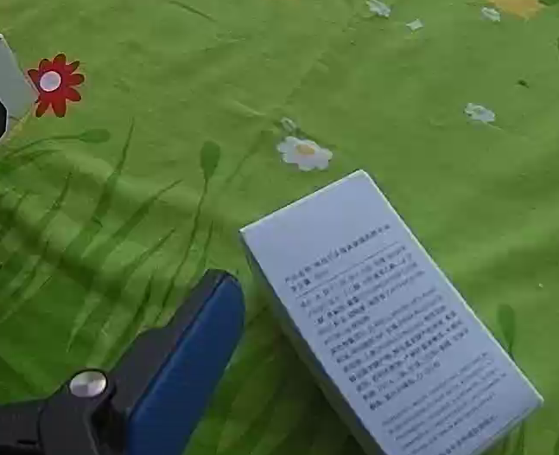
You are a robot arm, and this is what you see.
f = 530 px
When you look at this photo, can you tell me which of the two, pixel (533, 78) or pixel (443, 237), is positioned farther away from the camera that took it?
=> pixel (533, 78)
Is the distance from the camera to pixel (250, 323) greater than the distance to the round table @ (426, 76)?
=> no
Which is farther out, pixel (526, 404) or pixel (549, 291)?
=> pixel (549, 291)
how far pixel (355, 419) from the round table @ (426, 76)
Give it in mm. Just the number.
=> 154
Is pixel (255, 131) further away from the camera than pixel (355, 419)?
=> yes
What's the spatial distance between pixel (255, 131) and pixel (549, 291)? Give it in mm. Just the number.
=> 127
